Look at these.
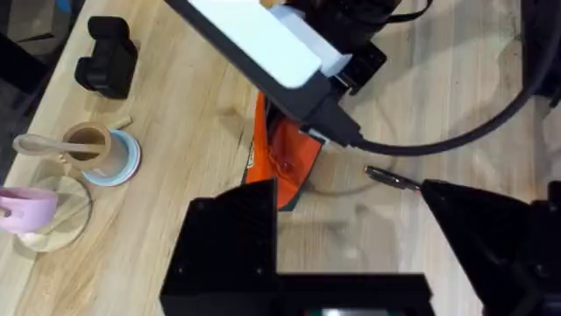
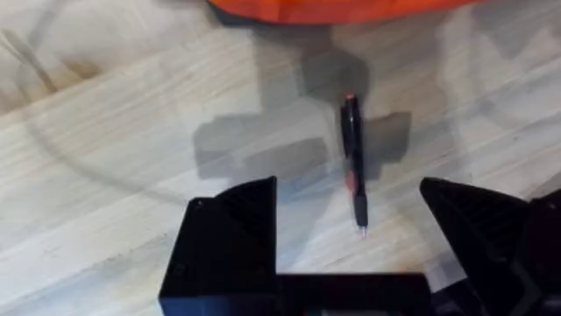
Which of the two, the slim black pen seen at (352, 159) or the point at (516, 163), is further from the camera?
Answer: the point at (516, 163)
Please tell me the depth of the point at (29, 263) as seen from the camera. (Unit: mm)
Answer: approximately 264 mm
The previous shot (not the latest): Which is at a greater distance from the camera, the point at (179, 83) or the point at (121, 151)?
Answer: the point at (179, 83)
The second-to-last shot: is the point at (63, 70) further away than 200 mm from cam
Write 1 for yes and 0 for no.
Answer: 1
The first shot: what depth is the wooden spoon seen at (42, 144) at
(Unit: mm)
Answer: approximately 356 mm
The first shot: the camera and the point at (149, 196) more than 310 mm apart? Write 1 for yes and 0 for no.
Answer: 1
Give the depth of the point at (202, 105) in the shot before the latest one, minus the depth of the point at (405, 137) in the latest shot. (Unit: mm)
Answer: 175 mm
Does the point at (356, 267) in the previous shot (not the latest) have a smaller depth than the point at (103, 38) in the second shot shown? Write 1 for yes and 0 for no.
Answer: 0
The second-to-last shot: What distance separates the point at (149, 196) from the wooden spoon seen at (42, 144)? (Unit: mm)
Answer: approximately 136 mm
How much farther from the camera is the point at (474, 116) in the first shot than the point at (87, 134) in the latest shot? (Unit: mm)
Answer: 210 mm
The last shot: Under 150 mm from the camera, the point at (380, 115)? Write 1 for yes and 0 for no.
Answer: 0
